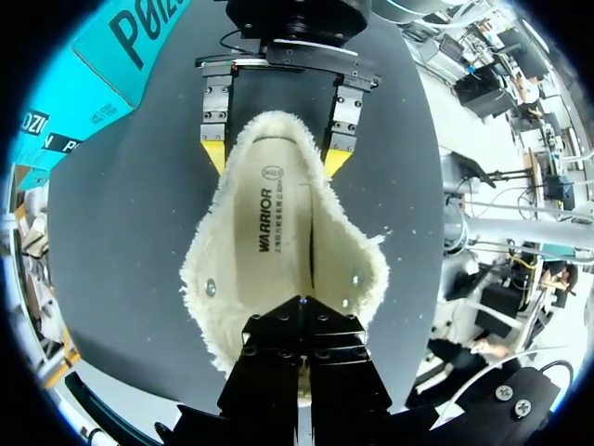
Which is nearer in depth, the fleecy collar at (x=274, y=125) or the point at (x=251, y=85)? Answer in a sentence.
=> The fleecy collar at (x=274, y=125) and the point at (x=251, y=85) differ in depth, and the closer of them is the fleecy collar at (x=274, y=125).
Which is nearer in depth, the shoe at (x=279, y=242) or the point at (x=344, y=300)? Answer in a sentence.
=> The shoe at (x=279, y=242) and the point at (x=344, y=300) differ in depth, and the closer of them is the point at (x=344, y=300).
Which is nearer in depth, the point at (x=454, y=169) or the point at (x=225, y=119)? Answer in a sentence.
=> The point at (x=454, y=169) and the point at (x=225, y=119) differ in depth, and the closer of them is the point at (x=225, y=119).
